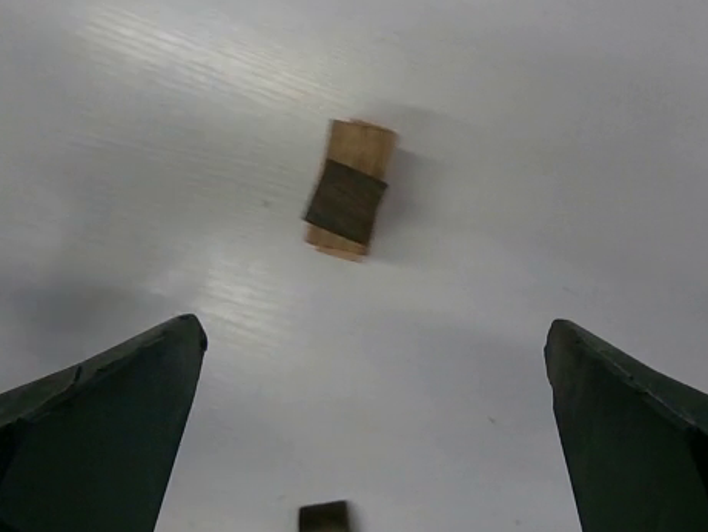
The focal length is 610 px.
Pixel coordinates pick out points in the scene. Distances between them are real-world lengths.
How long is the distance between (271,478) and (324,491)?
33 mm

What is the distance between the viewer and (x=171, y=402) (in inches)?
5.38

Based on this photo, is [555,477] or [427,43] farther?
[555,477]

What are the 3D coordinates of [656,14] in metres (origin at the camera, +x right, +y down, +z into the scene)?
(0.165, -0.137, 0.315)

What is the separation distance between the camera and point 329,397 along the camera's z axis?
1.182 ft

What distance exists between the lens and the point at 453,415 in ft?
1.175

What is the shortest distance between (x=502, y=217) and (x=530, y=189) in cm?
2.2

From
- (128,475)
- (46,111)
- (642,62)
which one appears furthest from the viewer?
(46,111)

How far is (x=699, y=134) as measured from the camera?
0.324 meters

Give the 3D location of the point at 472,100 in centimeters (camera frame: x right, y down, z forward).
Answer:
(6.5, -9.1, 32.8)

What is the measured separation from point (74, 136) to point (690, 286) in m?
0.361

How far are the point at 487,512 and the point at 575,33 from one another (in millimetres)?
285

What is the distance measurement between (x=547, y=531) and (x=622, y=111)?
256 millimetres

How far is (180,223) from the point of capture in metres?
0.348

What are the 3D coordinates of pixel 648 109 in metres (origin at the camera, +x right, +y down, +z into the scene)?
(0.164, -0.087, 0.324)

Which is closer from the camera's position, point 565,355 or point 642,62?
point 565,355

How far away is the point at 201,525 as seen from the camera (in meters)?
0.378

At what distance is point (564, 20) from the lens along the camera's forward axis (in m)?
0.319

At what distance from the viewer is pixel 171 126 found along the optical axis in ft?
1.114

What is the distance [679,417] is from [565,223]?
0.267m

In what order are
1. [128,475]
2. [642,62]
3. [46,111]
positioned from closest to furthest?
[128,475], [642,62], [46,111]

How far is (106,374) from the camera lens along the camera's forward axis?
109 mm

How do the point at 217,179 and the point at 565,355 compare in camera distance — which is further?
the point at 217,179
